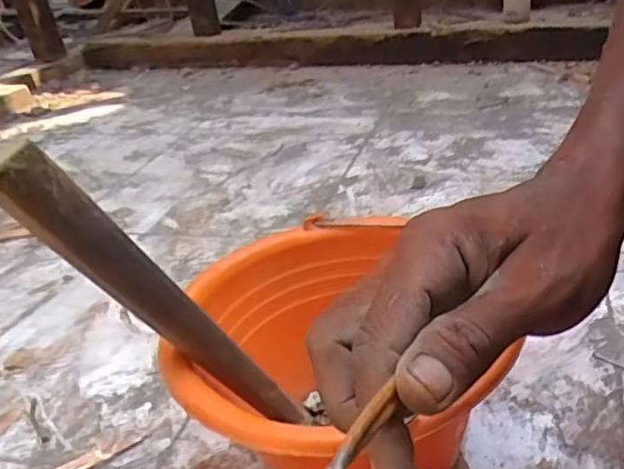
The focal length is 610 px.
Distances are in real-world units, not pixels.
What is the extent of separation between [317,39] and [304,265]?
1.163 meters

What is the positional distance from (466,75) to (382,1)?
0.724m

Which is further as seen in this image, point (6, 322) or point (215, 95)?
point (215, 95)

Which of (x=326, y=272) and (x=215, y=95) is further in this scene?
(x=215, y=95)

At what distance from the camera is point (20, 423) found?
24.82 inches

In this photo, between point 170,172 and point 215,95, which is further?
point 215,95

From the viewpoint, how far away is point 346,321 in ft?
0.748

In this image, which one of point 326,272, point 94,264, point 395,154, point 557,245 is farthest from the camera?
point 395,154

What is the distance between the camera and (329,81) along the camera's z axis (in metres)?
1.467

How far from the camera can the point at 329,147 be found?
112.0 centimetres

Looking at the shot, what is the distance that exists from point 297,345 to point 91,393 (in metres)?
0.234

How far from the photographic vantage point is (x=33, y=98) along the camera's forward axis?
157.5cm

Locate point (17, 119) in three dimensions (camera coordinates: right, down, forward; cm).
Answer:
(-68.6, -27.0, 156.4)

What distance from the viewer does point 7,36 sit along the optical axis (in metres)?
2.384

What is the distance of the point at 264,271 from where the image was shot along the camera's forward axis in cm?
53.6

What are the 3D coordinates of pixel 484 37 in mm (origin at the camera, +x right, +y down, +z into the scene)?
(398, -455, 1377)

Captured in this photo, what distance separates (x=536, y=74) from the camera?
1.312 meters

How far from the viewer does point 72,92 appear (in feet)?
5.447

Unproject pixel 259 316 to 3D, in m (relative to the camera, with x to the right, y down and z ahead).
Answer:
(-0.044, 0.071, 0.540)

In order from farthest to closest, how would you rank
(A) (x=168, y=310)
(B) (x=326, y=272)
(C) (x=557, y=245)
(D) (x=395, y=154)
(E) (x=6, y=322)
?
(D) (x=395, y=154)
(E) (x=6, y=322)
(B) (x=326, y=272)
(A) (x=168, y=310)
(C) (x=557, y=245)

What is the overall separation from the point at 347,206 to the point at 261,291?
397mm

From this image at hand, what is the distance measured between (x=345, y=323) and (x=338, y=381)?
0.071 feet

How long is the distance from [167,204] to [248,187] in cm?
13.0
